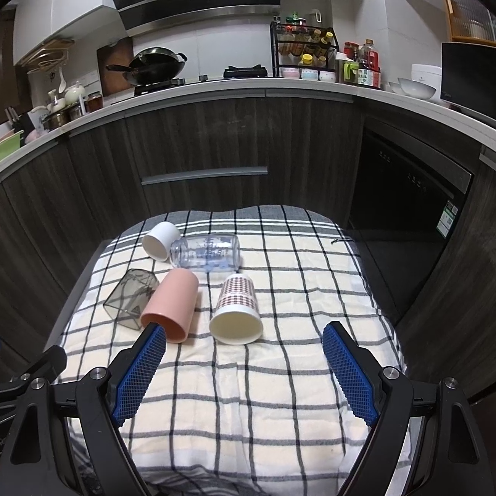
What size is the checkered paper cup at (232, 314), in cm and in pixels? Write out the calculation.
Actual span ≈ 10.1 cm
Edges: (225, 279), (239, 344)
Span in the image = √((239 − 225)² + (344 − 279)²) = 66 px
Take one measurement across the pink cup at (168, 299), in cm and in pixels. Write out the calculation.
Actual span ≈ 6.6 cm
Edges: (154, 292), (193, 313)
Span in the image = √((193 − 154)² + (313 − 292)²) = 44 px
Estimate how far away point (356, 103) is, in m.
0.719
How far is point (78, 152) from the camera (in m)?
0.863
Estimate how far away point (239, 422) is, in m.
0.247
